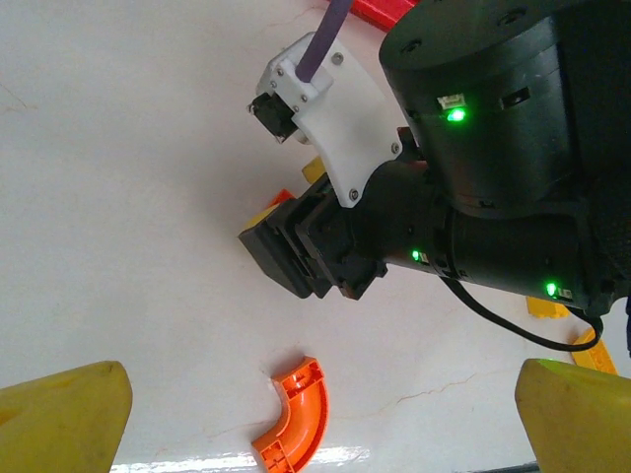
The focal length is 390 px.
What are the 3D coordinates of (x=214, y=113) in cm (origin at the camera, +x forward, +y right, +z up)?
(29.4, -7.7, 9.3)

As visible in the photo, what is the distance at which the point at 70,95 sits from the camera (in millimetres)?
253

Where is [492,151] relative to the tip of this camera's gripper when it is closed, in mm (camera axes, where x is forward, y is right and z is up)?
(13, 47, 58)

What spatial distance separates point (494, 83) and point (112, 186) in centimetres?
24.1

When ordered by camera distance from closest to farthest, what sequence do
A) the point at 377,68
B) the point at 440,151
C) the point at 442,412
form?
the point at 440,151 → the point at 442,412 → the point at 377,68

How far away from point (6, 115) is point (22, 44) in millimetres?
49

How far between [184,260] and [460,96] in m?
0.219

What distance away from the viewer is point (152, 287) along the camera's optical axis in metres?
0.256

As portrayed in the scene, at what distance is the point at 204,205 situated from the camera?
28.0cm

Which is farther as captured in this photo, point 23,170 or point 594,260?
point 23,170

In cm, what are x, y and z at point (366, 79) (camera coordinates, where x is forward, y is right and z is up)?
(18.5, 2.4, 7.5)

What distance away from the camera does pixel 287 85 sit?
0.167 metres

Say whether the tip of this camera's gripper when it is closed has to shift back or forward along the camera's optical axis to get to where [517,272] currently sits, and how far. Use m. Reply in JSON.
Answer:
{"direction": "forward", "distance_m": 0.049}

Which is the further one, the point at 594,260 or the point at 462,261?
the point at 462,261

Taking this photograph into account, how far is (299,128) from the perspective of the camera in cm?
17.6

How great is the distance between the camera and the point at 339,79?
0.176 m

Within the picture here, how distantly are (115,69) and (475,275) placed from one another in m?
0.267

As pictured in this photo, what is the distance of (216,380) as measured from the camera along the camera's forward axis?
0.265 metres

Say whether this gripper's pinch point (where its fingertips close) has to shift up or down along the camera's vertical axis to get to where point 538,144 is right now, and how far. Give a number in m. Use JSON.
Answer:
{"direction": "up", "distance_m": 0.059}

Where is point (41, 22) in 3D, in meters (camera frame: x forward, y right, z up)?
(0.252, -0.180, 0.141)

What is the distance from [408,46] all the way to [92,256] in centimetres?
22.5

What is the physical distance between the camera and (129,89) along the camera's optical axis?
0.886ft

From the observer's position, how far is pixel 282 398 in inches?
10.82

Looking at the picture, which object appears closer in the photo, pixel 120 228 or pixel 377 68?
pixel 120 228

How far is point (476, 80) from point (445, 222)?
0.076m

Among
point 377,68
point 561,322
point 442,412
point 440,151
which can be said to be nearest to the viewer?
point 440,151

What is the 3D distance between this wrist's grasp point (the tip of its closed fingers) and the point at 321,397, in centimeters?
20.6
